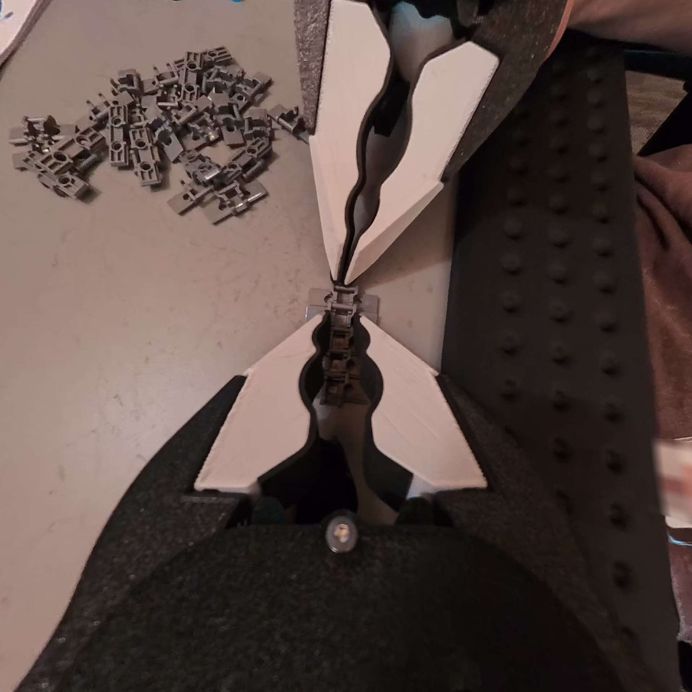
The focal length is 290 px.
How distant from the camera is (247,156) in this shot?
0.18 metres

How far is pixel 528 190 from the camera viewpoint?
0.16m

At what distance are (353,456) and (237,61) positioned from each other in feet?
0.90

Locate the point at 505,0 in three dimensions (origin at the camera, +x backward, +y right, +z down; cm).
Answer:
(-9.5, 5.2, -11.4)

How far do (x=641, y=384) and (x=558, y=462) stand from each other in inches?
2.29

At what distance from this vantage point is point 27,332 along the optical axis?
15.0 cm

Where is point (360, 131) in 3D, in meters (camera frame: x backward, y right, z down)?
(-0.117, 0.006, -0.087)

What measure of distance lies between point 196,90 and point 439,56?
16.7 centimetres

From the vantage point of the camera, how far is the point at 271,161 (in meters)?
0.18

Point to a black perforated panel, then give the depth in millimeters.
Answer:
(543,262), 152 millimeters

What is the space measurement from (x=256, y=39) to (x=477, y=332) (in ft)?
0.86

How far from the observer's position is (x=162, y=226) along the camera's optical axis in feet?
0.56

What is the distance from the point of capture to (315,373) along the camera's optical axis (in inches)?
4.05

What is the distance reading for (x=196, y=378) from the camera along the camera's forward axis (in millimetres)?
148

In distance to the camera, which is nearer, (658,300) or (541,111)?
(541,111)

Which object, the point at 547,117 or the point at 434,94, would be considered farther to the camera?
the point at 547,117

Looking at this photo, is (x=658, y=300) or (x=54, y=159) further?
(x=658, y=300)

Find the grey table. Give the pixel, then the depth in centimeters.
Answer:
(150,355), 15.0 centimeters

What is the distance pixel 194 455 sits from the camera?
69 millimetres
